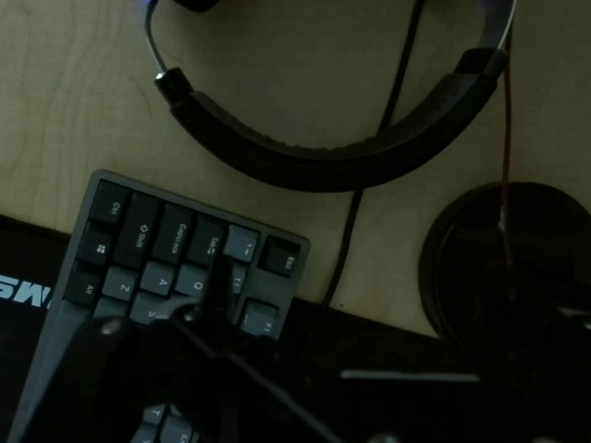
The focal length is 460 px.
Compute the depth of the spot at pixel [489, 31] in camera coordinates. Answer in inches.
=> 9.6 in
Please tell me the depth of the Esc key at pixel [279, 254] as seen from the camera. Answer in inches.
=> 10.2 in
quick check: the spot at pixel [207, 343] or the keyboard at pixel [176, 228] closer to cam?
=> the spot at pixel [207, 343]
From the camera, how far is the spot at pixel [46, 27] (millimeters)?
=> 256 mm
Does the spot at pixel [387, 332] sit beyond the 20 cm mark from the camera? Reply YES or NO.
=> YES
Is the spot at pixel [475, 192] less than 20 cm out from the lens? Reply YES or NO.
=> NO
